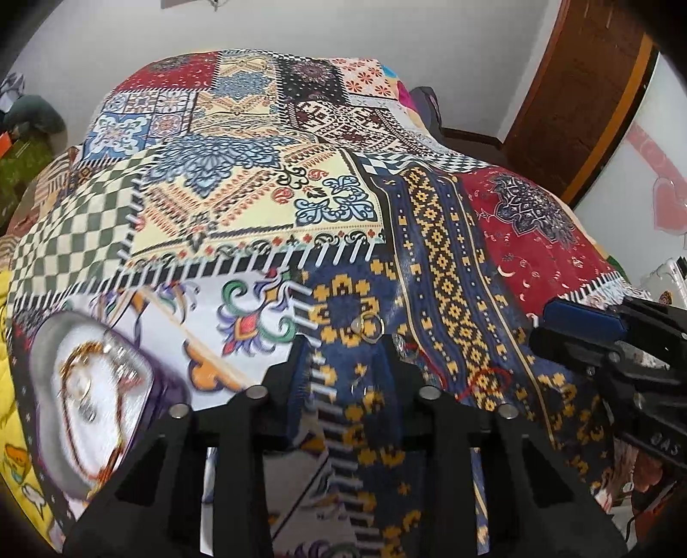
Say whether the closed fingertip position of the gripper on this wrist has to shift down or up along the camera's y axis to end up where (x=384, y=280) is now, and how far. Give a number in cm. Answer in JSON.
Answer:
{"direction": "up", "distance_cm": 3.2}

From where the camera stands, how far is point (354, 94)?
0.48m

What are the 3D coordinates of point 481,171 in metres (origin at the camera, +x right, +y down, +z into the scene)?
(0.168, -0.129, 0.275)

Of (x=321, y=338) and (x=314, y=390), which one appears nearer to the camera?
(x=314, y=390)

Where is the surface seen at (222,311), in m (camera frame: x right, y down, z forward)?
(-0.069, 0.020, 0.137)

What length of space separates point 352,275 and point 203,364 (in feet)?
0.33

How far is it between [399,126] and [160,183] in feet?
1.51

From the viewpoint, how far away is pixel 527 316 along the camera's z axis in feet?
0.52

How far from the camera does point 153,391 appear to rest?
79 millimetres

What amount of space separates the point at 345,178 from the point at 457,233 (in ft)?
0.31

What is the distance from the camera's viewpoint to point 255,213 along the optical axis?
0.15 meters

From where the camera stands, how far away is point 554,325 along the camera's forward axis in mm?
108

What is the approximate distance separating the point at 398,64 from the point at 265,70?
3.593 ft

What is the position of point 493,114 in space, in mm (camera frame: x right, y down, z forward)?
(1140, -1240, 1500)

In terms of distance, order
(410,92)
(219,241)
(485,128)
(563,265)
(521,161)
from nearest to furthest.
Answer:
(219,241)
(563,265)
(410,92)
(521,161)
(485,128)

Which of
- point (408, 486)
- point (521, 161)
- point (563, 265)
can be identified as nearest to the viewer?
point (408, 486)

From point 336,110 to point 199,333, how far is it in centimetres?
47.2

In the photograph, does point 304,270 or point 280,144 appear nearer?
point 304,270

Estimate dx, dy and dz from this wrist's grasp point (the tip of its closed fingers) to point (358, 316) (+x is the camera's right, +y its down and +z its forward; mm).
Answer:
(8, -11, 22)

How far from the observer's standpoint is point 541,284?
0.16 metres

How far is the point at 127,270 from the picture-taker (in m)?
0.12

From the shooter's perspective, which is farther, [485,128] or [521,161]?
[485,128]

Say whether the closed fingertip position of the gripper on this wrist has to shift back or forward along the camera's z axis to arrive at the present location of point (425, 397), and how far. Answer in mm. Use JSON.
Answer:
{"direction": "back", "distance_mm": 56}

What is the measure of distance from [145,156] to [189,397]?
0.21 metres

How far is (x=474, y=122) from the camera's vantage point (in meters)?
1.55

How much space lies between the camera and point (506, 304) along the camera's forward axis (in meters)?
0.17

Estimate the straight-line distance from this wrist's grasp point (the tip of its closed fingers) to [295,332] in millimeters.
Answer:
29
